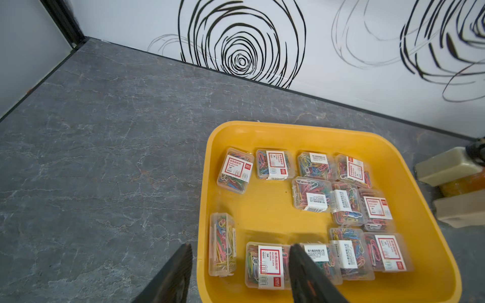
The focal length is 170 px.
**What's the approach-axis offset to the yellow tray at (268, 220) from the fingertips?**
14.4 cm

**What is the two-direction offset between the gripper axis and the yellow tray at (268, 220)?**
right by 4.7 cm and down by 13.5 cm

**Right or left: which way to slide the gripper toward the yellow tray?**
right

